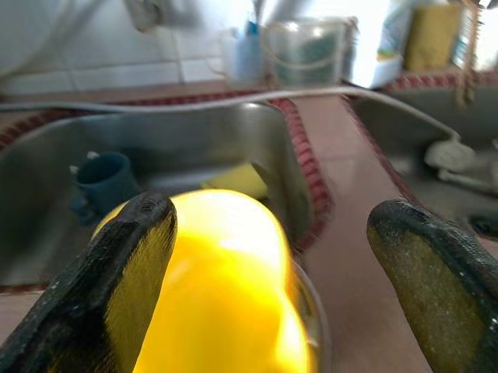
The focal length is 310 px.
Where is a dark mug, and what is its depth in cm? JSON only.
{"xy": [106, 183], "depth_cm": 44.9}
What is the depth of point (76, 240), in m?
0.479
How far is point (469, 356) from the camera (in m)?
0.062
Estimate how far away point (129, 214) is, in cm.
8.5
